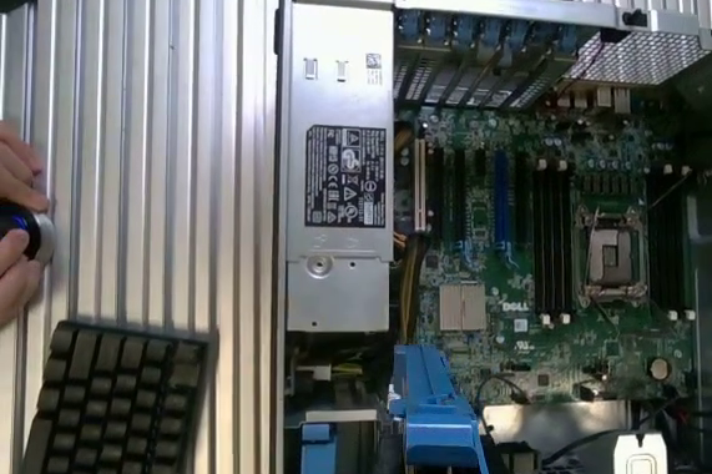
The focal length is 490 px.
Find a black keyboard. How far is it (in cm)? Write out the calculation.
Position in the image: (106, 434)
Endpoints: (31, 428), (184, 464)
Span in pixels = sqrt((184 - 31)^2 + (464 - 428)^2) = 157 px
Actual span: about 12.4 cm
Distance from the camera = focal length * actual span / span in pixels = 490 * 12.4 / 157 = 38.7 cm
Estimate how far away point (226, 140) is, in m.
0.46
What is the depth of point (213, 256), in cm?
45.1
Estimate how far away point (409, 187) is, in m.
0.46
